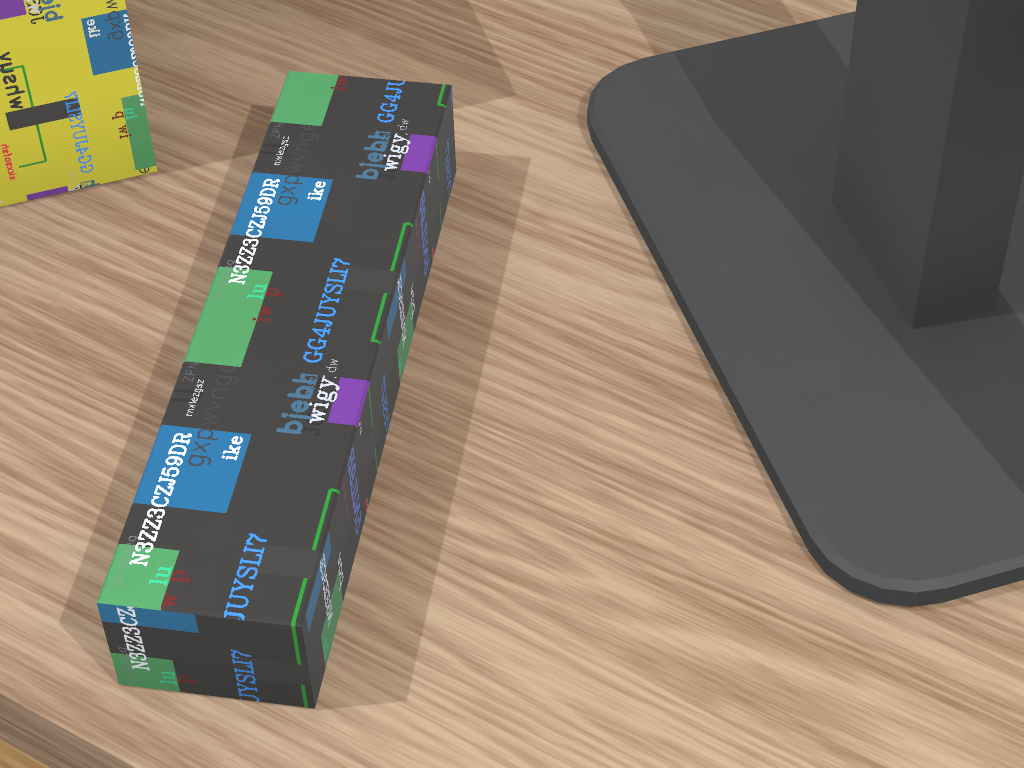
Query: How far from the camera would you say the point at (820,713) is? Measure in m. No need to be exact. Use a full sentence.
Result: Looking through the camera, the point at (820,713) is about 0.51 metres away.
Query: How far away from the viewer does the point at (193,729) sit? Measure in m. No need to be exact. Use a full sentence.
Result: Looking through the camera, the point at (193,729) is about 0.51 metres away.
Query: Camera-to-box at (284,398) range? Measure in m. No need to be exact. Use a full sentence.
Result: Seen from the camera, the box at (284,398) lies at a depth of 0.53 metres.
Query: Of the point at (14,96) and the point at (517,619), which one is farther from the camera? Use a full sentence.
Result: Depth comparison of the point at (517,619) and the point at (14,96): the farther is the point at (14,96).
